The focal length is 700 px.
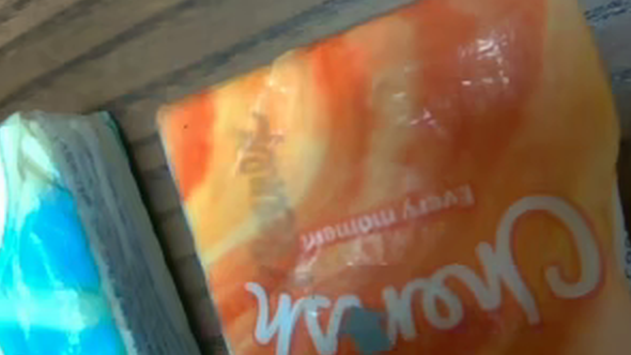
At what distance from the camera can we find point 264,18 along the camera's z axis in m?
0.12

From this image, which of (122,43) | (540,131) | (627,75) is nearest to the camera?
(540,131)

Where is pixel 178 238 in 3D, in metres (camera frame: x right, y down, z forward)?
(-0.025, 0.011, 0.123)

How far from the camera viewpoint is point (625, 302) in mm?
79

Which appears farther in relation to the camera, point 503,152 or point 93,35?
point 93,35

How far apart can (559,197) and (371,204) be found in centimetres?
2.0

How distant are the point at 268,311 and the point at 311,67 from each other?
3.1 cm

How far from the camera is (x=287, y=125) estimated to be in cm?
8.6

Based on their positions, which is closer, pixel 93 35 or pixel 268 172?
pixel 268 172

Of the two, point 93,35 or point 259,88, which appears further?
point 93,35

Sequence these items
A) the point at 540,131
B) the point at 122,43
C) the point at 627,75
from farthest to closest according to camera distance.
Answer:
the point at 122,43 > the point at 627,75 > the point at 540,131

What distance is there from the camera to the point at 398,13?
84mm

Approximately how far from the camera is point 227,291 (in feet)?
0.29

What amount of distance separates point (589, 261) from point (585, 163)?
10 millimetres

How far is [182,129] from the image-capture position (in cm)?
9.2

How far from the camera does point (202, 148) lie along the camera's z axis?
9.1 cm

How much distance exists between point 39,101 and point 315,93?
0.226 ft

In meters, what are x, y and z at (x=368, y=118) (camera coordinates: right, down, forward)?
(0.006, -0.007, 0.083)

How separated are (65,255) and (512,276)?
6.2cm

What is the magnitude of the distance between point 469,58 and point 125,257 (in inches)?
2.36

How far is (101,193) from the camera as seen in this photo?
109 millimetres

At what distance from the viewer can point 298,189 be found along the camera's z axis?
85 mm

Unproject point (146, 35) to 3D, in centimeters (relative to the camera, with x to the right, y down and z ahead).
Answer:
(-3.0, -2.5, 12.2)
